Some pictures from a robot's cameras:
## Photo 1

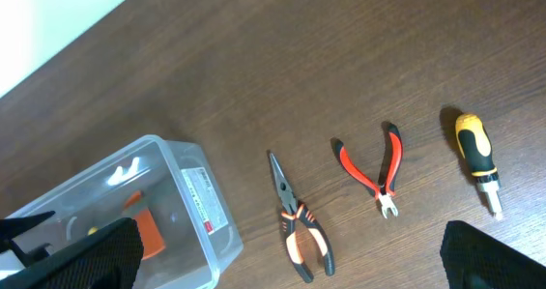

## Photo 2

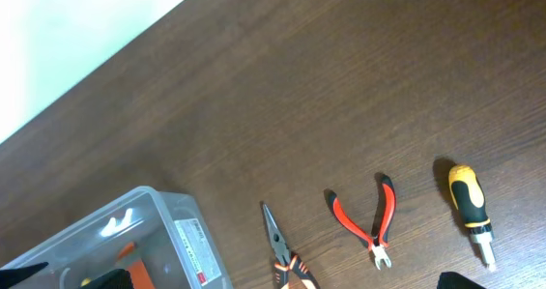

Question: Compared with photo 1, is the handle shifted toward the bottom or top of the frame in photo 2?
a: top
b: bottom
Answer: b: bottom

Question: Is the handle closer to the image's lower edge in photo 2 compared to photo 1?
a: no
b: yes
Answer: b: yes

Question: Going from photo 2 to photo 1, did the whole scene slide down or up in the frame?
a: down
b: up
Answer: b: up

